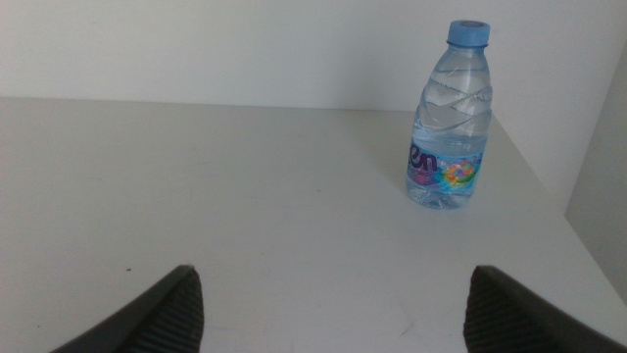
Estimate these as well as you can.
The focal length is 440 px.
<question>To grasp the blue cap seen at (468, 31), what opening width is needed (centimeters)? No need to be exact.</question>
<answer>3 centimeters</answer>
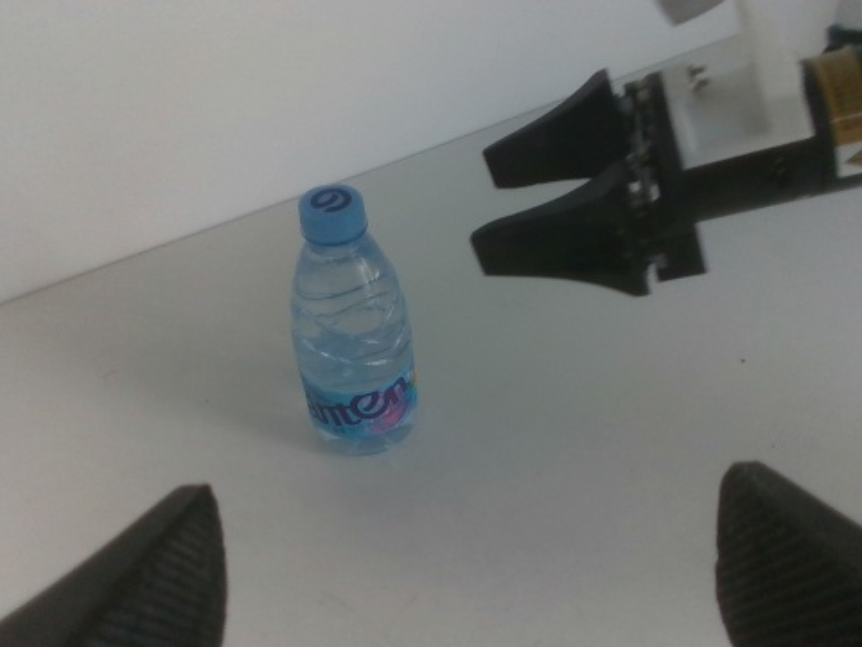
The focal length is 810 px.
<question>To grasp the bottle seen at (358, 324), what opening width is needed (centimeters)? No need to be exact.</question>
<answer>6 centimeters</answer>
